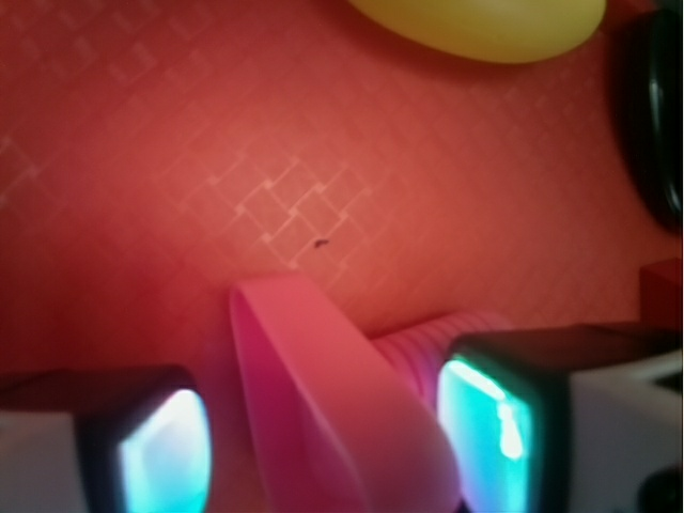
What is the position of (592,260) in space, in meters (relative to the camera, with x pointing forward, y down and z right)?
(0.103, 0.000, 0.082)

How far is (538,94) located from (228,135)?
0.089m

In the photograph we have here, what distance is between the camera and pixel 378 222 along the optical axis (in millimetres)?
83

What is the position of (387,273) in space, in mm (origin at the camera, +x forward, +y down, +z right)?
(84, 3, 15)

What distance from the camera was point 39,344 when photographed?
6.4 centimetres

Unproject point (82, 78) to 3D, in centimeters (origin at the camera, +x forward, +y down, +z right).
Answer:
(6.6, -3.7, -4.8)

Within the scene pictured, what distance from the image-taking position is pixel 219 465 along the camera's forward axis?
7.3cm

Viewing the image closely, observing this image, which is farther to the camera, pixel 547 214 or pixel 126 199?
pixel 547 214

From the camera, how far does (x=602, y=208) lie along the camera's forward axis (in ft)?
0.344

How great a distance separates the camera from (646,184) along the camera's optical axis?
4.33 inches

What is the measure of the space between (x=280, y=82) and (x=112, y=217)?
0.149 ft

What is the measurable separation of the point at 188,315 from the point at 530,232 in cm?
9.1

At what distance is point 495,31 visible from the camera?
76 mm

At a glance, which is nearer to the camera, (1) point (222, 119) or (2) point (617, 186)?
(1) point (222, 119)

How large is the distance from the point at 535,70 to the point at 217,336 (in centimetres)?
11.3

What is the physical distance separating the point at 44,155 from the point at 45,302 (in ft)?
0.094

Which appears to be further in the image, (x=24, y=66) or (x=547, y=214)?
(x=547, y=214)

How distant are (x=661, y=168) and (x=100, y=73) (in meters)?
0.155

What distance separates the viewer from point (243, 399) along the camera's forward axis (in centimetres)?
7.4

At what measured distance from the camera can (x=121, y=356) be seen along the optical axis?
0.068 m

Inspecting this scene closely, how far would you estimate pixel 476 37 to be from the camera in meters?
0.077
